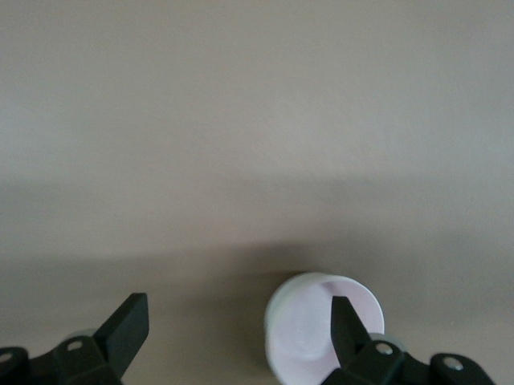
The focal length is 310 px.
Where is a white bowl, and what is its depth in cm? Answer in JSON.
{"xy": [277, 308], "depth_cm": 28.8}
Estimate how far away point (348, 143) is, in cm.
32.5
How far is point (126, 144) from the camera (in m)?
0.272
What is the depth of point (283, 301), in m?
0.286
